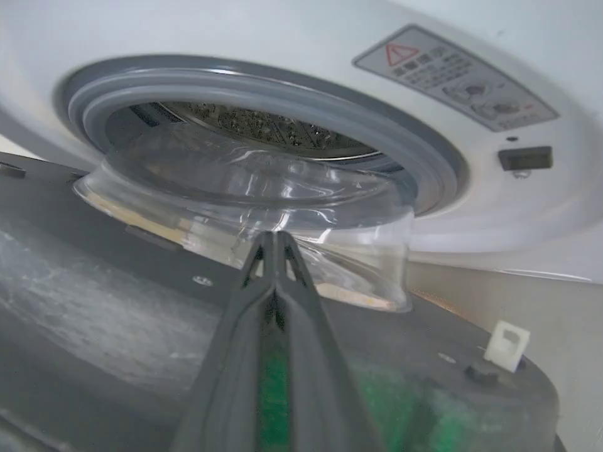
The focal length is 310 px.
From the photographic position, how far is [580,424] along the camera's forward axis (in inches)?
18.53

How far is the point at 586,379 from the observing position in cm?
48.1

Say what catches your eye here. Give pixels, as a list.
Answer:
- grey rubber ring (370,126)
- glass bowl (245,189)
- steel drum (270,128)

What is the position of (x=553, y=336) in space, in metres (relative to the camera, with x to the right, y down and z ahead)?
(0.398, 0.174, 0.518)

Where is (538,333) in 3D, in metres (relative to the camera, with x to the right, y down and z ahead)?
(0.382, 0.173, 0.530)

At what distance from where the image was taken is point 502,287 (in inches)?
22.67

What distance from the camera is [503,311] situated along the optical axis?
1.853 feet

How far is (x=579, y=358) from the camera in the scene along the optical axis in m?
0.492

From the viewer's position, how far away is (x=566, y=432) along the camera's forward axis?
47.8cm

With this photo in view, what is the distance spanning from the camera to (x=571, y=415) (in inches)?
18.87

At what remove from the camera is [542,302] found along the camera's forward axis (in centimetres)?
53.7
